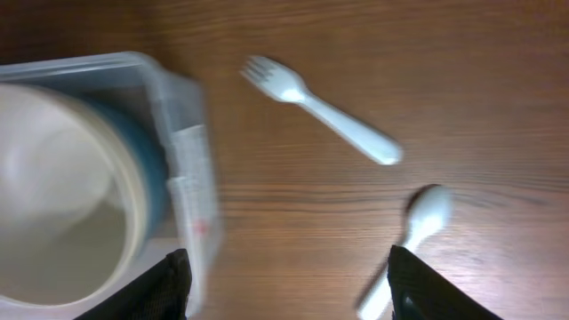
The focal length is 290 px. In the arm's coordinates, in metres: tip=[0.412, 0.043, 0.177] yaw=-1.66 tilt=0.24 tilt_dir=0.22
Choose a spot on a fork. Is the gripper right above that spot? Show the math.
Fork: pixel (273, 78)
Where the gripper would land: (297, 158)
Offset right in the image ≈ -0.022 m
Offset up in the image ≈ 0.073 m
Image right, in the arm's axes = (cos(yaw), sin(yaw)) = (cos(-1.66), sin(-1.66)) = (-0.089, -0.996)
Image up, in the arm's axes = (-sin(yaw), cos(yaw)) = (0.996, -0.089)
Move = offset right · image right + offset up · image up = -0.022 · (-0.089, -0.996) + 0.073 · (0.996, -0.089) = (0.075, 0.015) m
Goal = tip + move = (0.412, 0.043) + (0.075, 0.015) = (0.487, 0.058) m
Length of the move = √(0.075² + 0.015²) = 0.076 m
Lined up (within 0.02 m)? 0.076 ≥ 0.02, so no
